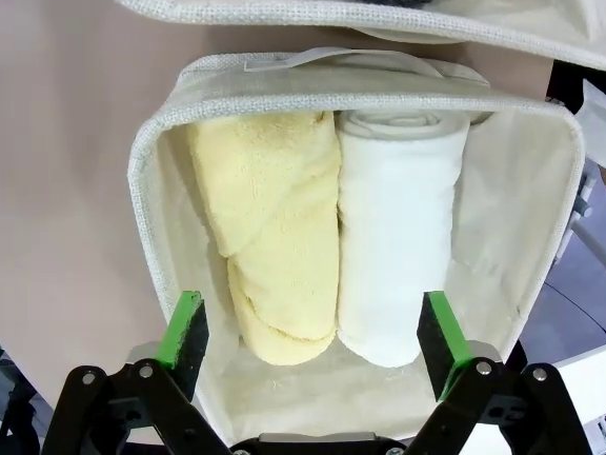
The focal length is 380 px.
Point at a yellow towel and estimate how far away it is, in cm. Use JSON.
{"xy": [267, 167], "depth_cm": 17.2}
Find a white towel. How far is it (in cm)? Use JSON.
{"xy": [403, 157], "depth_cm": 19.2}
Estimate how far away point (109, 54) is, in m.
0.21
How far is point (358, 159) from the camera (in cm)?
20.1
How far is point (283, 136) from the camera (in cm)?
16.6
